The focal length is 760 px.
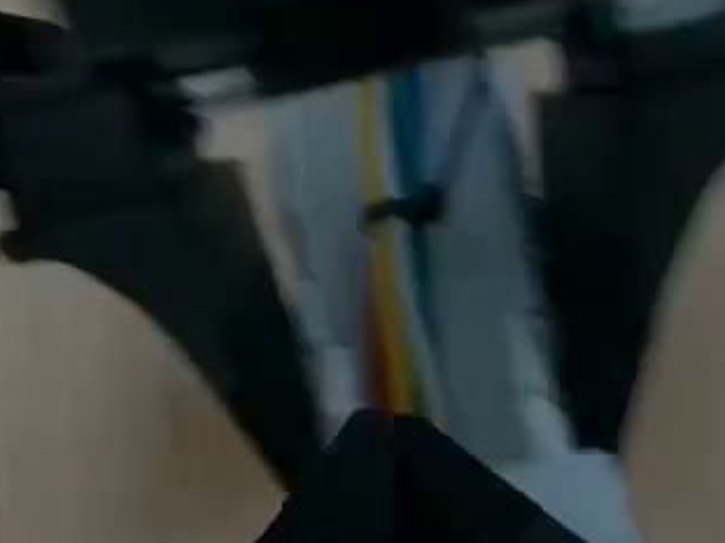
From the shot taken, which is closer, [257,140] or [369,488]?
[369,488]

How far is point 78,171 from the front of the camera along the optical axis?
117 millimetres

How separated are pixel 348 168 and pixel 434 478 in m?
0.07

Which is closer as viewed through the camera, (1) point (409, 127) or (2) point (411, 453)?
(2) point (411, 453)

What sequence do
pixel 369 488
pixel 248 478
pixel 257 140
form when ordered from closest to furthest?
pixel 369 488, pixel 248 478, pixel 257 140

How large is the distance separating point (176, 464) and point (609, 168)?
4.78 inches

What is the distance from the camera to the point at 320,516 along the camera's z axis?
0.234ft

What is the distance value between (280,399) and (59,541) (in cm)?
8.6

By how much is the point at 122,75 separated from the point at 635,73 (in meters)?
0.08

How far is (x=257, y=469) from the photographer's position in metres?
0.18

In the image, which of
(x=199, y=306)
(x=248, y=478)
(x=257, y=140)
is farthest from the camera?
(x=257, y=140)

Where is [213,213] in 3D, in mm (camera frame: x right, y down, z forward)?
(-25, -10, 126)

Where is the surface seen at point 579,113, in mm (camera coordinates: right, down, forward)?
(36, -27, 134)

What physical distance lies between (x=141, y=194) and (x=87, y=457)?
0.10m

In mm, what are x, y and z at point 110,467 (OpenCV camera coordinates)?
(-64, 50, 185)

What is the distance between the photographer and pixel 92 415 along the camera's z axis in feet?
0.63

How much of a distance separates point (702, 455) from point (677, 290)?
4.3cm

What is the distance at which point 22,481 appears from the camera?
186 mm

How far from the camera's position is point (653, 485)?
0.17m

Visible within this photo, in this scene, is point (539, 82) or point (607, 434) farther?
point (539, 82)

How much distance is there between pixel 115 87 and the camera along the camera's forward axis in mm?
118

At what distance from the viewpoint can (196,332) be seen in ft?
0.41

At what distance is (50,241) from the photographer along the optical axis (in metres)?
0.12
